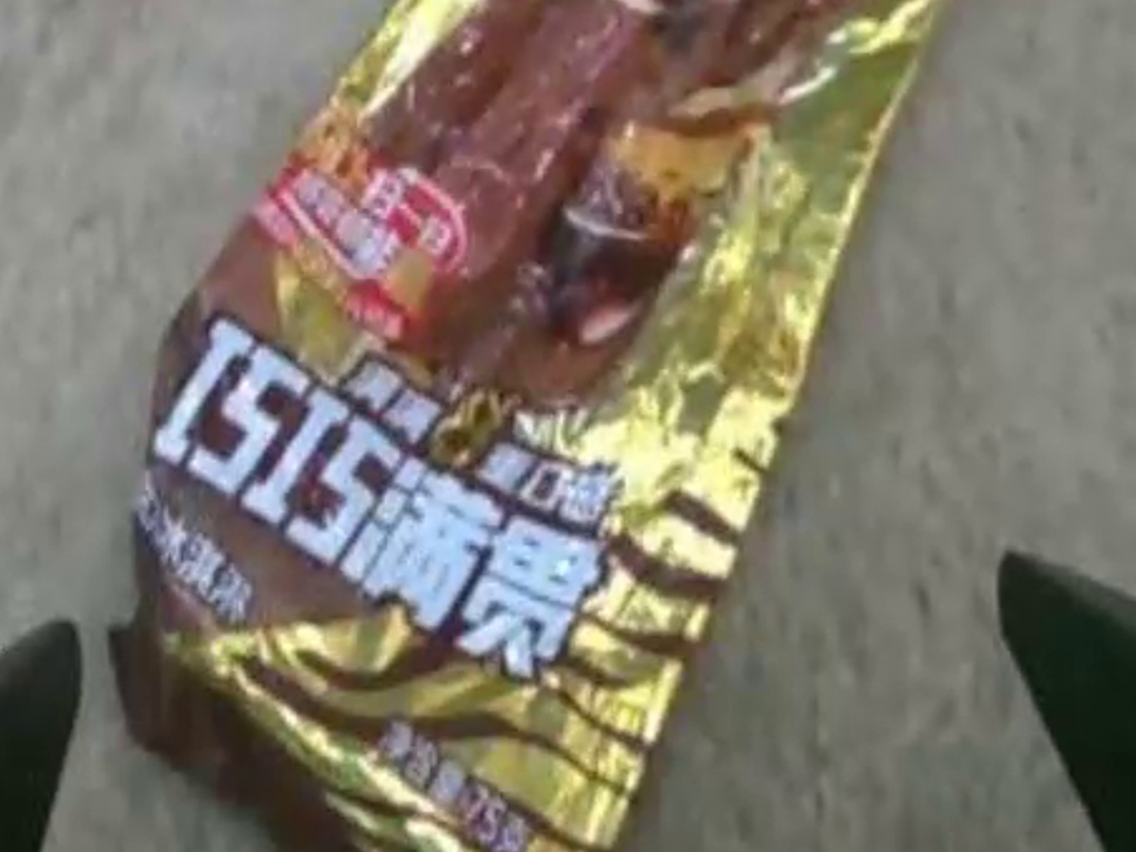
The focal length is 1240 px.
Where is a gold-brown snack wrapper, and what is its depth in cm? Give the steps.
Pixel: (526, 363)
Edge pixels: (289, 155), (811, 353)
Span in the image = sqrt((811 - 289)**2 + (353 - 155)**2) = 558 px
True span ~ 7.3 cm
Depth = focal length * true span / span in the image = 1240 * 7.3 / 558 = 16.2 cm
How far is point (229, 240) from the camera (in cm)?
16.8
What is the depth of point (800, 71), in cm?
16.8
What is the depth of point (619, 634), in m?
0.153
